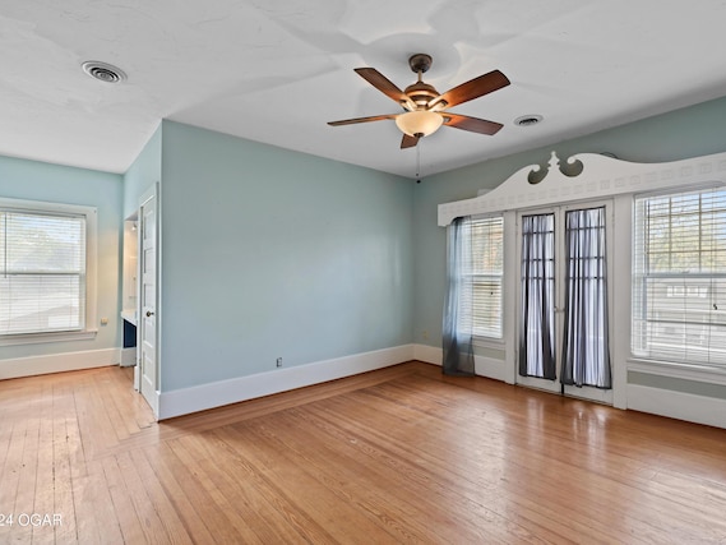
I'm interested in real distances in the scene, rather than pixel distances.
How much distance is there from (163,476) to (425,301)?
13.3 feet

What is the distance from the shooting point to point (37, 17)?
2240 mm

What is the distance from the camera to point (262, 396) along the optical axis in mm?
4254

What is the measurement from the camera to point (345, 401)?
13.5 feet

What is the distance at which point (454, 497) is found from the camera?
2346 millimetres

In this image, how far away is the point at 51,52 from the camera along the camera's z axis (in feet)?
8.53

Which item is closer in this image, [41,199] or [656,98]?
[656,98]

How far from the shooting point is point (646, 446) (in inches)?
116

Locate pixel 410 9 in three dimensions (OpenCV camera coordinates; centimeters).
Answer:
(27, -149, 214)

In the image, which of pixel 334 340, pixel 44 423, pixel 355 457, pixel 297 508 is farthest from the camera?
pixel 334 340

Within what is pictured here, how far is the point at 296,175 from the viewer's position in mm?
4619

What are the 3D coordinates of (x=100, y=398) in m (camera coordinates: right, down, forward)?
(-2.87, 1.38, 4.25)

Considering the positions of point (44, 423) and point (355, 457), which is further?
point (44, 423)

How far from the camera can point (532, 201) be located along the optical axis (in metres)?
4.35

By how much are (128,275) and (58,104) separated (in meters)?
2.93

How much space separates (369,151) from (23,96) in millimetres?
3209

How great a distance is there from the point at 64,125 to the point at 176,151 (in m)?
1.18

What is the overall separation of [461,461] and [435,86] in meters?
2.89

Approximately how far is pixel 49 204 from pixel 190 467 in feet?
14.6

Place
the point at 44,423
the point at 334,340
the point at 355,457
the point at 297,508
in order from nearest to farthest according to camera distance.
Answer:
the point at 297,508
the point at 355,457
the point at 44,423
the point at 334,340

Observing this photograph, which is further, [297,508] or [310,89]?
[310,89]

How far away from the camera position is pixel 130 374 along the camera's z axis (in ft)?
17.3

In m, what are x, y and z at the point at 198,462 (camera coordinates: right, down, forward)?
(-1.20, 1.39, 2.82)
